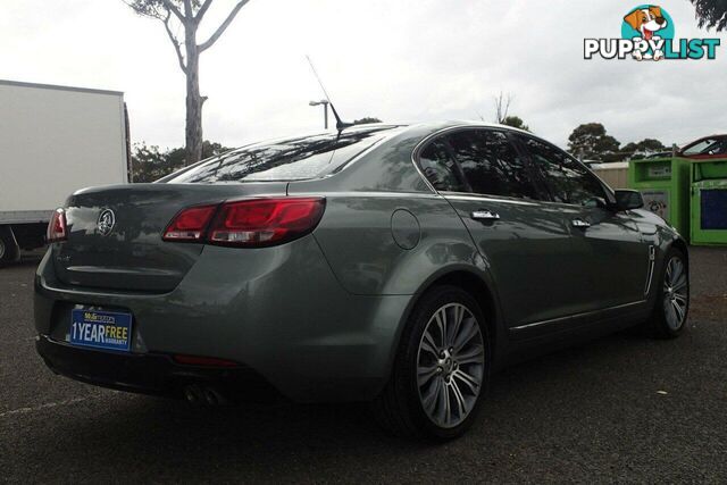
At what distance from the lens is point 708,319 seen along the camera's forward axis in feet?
19.2

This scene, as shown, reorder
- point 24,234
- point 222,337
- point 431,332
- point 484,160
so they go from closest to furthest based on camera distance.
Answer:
point 222,337 < point 431,332 < point 484,160 < point 24,234

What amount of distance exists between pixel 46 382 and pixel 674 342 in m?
4.33

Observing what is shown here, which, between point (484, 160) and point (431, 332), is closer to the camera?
point (431, 332)

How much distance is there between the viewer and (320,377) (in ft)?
8.45

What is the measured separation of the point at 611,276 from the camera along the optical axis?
165 inches

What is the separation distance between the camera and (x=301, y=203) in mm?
2570

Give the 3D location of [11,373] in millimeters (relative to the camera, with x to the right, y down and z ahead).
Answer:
(-2264, 841, 4348)

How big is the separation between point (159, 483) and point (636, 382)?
273 cm

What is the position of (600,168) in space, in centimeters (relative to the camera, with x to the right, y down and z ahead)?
(675, -211, 1925)

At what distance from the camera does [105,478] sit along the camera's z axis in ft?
8.69

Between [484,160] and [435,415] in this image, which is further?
[484,160]

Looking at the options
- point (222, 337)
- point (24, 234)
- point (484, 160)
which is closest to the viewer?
point (222, 337)

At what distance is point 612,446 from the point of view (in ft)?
9.59

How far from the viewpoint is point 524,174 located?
12.4 ft

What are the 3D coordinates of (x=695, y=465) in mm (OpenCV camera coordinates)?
(1343, 900, 2729)

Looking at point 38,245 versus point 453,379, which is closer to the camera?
point 453,379

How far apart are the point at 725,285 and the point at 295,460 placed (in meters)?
6.97

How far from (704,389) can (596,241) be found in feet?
3.33

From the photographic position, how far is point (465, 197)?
3250 millimetres

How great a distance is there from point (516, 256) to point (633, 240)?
1529mm

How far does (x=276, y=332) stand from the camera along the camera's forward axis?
2449mm

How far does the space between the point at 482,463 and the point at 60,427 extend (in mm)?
2011
